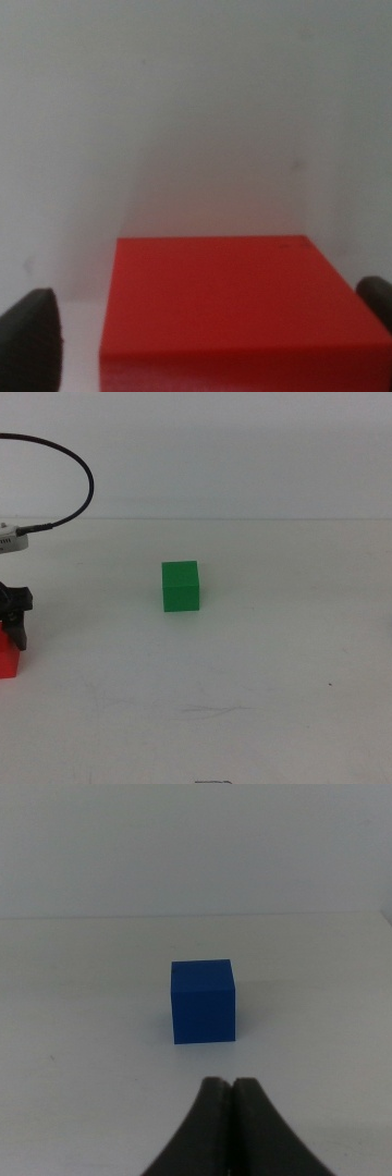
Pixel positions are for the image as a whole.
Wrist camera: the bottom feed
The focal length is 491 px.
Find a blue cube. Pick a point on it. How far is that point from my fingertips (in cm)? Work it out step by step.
Where the fingertips would meet: pixel (228, 1115), depth ≈ 11.9 cm
Blue cube: pixel (203, 1000), depth ≈ 38.2 cm
Forward = object depth − fingertip depth = 38.2 − 11.9 = 26.3 cm
Right of the fingertips ≈ -0.3 cm
Down from the fingertips ≈ -1.8 cm
Straight-line distance = √(forward² + right² + down²) = √(26.3² + (-0.3)² + (-1.8)²) = 26.4 cm
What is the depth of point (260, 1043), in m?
0.40
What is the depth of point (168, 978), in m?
0.51
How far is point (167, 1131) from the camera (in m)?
0.32
